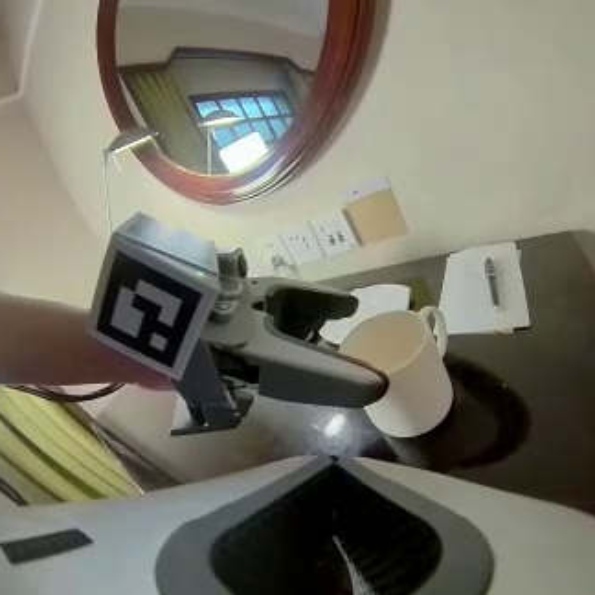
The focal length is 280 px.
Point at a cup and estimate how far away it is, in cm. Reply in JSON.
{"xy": [412, 375], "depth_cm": 19.9}
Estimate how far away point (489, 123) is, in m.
0.34
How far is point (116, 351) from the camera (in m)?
0.16
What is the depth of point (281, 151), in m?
0.49
